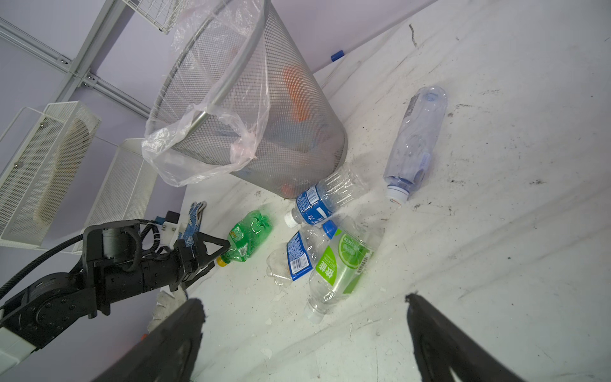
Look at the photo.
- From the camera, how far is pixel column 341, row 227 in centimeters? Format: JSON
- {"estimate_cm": 34.7}
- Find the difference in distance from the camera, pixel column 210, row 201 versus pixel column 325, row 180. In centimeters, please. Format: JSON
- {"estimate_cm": 29.3}
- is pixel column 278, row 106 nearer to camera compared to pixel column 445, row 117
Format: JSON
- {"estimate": true}
